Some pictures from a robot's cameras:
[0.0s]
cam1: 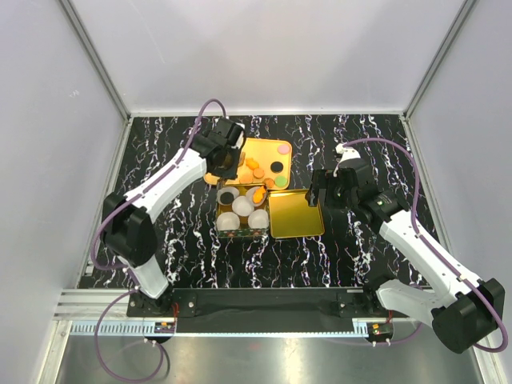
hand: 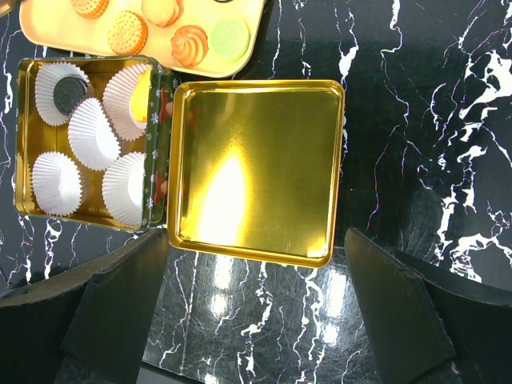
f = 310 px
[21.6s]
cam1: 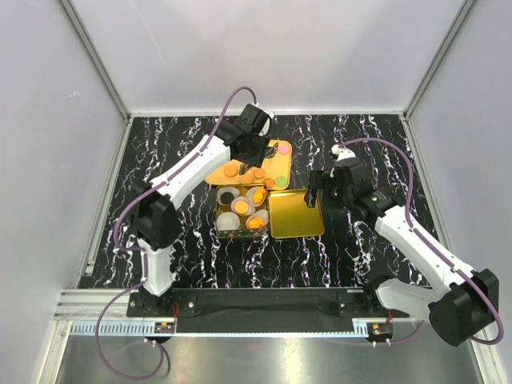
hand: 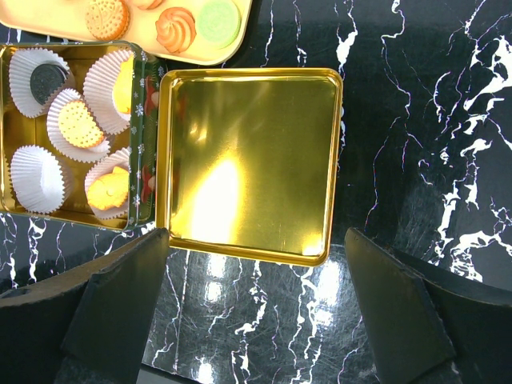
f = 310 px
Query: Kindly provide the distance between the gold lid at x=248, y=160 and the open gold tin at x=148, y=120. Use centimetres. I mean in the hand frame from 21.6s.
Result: 10.0
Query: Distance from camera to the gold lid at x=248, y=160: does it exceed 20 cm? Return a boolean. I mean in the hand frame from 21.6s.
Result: true
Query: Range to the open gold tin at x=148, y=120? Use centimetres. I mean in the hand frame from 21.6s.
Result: 29.0
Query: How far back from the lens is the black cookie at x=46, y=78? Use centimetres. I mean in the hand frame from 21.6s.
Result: 33.2
